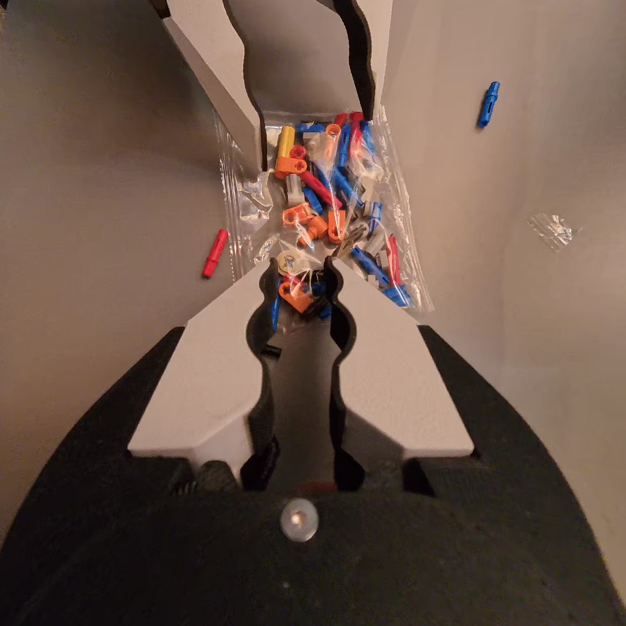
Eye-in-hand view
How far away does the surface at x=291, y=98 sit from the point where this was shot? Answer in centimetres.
The depth is 16.8 cm.
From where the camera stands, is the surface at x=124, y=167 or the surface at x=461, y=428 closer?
The surface at x=461, y=428 is closer to the camera.
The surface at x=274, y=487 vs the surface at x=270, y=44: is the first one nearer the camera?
yes
